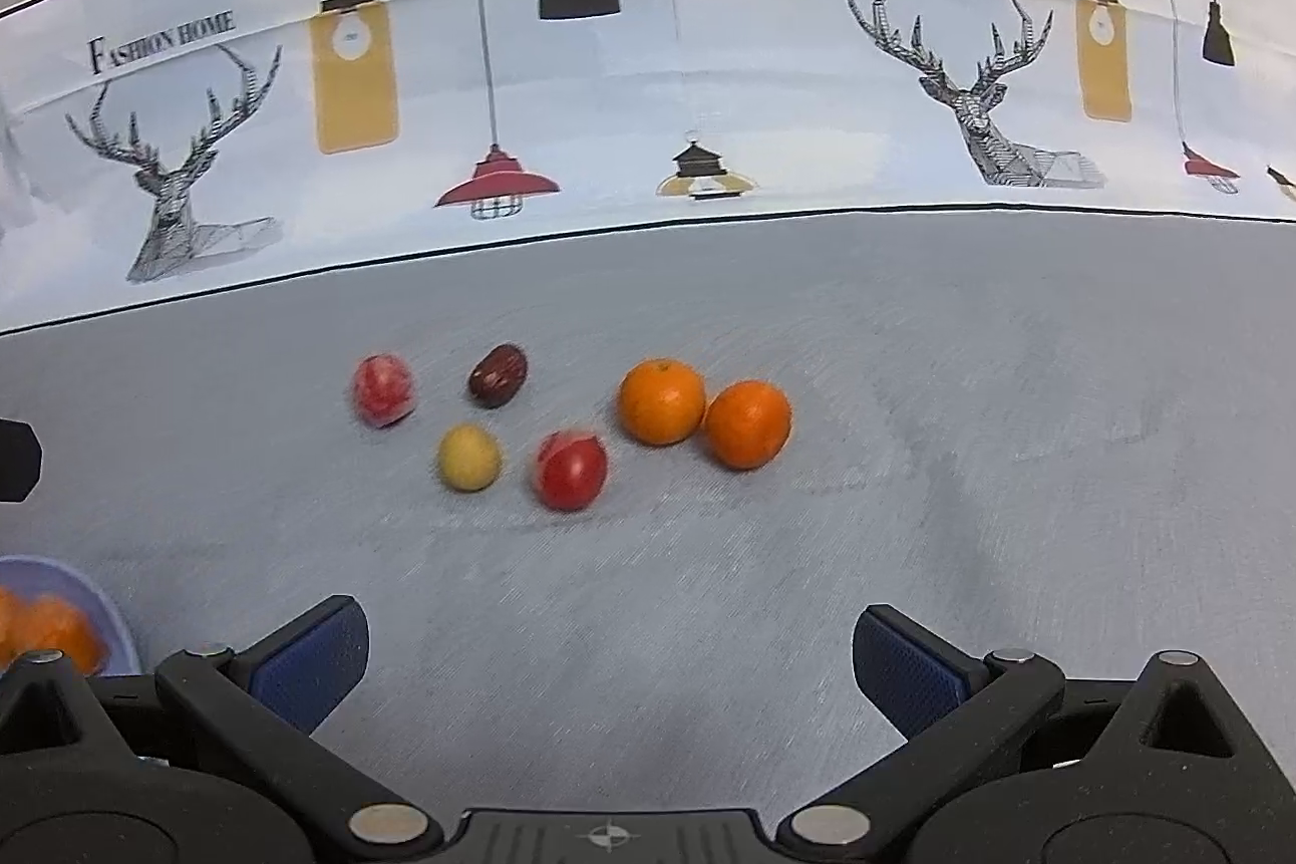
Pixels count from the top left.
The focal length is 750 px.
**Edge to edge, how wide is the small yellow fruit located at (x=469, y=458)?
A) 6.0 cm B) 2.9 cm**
B) 2.9 cm

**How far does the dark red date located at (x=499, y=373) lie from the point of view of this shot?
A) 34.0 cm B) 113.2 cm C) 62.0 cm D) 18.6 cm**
A) 34.0 cm

